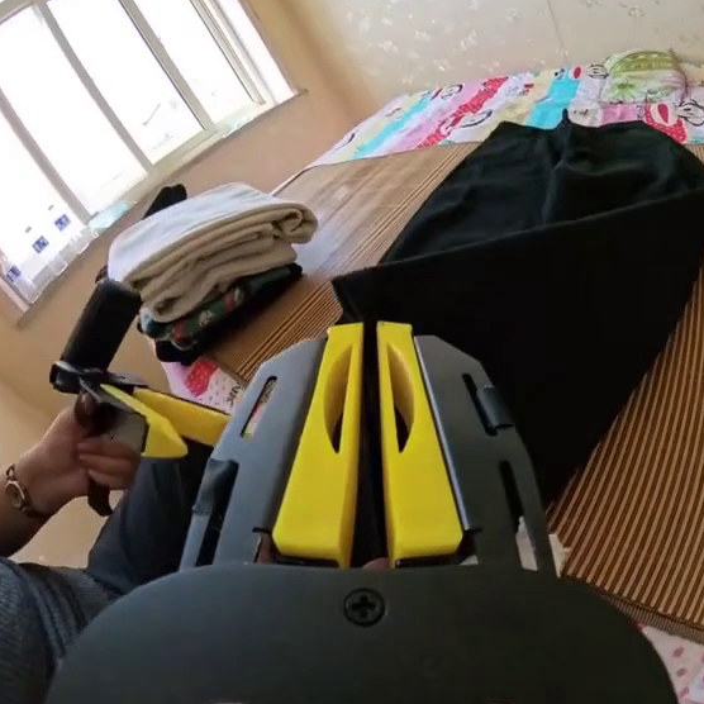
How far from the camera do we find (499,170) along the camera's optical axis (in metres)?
0.610

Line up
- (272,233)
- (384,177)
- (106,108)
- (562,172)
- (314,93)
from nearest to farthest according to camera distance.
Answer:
(562,172)
(272,233)
(384,177)
(106,108)
(314,93)

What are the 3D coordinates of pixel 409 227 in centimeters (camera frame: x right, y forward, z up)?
(10.5, 61.4, 22.6)

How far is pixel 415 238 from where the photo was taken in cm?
57.9

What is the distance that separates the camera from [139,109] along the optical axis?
4.331 ft

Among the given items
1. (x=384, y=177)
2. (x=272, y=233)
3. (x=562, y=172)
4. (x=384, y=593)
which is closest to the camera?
(x=384, y=593)

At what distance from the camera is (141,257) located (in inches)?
19.71

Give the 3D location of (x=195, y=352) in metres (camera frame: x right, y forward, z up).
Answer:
(-0.311, 0.670, -0.003)

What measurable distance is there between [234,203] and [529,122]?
2.548 feet

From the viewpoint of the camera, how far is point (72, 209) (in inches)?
49.21

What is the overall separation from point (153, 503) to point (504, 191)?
76.0 cm

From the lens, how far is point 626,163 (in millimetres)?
414

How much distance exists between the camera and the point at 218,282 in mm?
601

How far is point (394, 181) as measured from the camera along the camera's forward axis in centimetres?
82.1

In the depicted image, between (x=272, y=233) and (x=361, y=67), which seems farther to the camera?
(x=361, y=67)

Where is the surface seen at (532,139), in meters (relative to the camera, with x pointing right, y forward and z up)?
(0.392, 0.627, 0.457)

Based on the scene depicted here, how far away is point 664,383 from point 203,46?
7.579ft

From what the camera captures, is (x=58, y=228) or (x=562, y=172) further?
(x=58, y=228)

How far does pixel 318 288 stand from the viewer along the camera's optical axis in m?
0.649

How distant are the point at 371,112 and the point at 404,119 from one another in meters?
0.667

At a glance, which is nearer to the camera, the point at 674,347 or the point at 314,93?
the point at 674,347

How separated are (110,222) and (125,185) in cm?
22.9

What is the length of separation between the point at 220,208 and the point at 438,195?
417 mm
